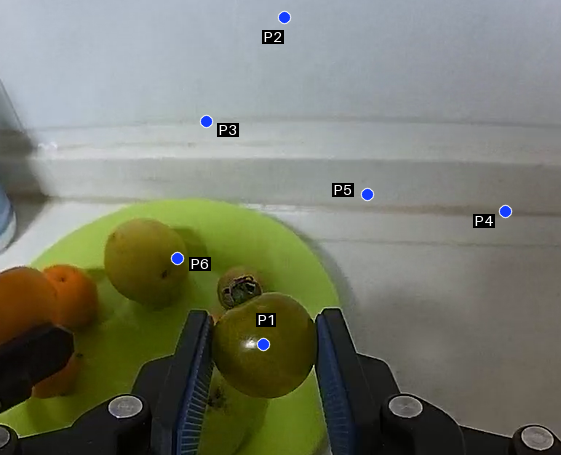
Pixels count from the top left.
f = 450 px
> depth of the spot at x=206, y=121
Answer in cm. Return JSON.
{"result_cm": 29.6}
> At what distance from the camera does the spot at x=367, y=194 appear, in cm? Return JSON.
{"result_cm": 29.8}
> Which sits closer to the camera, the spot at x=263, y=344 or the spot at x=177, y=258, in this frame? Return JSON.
{"result": "spot at x=263, y=344"}
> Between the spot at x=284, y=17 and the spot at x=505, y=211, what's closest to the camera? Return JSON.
{"result": "spot at x=284, y=17"}
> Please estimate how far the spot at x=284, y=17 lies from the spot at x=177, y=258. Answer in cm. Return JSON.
{"result_cm": 14.9}
